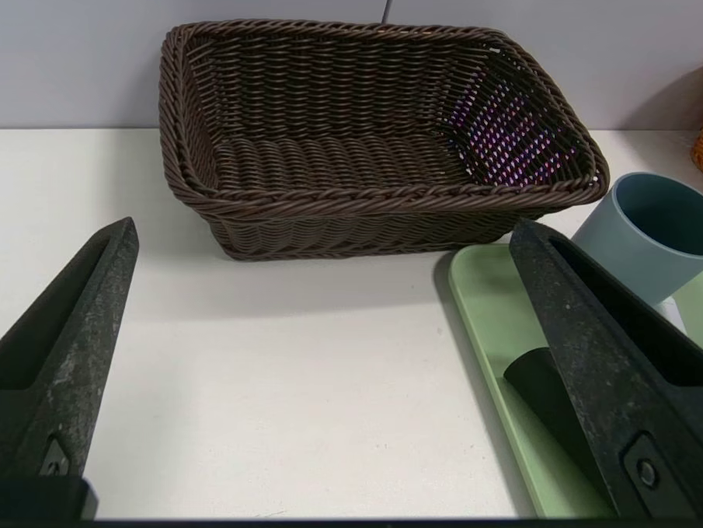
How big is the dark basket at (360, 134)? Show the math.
True span ~ 29.7 cm
Edges: (161, 143), (586, 130)
Apparent span = sqrt((586 - 161)**2 + (143 - 130)**2) = 425 px
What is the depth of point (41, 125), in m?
0.454
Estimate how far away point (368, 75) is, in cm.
43.5
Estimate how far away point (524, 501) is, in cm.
29.0
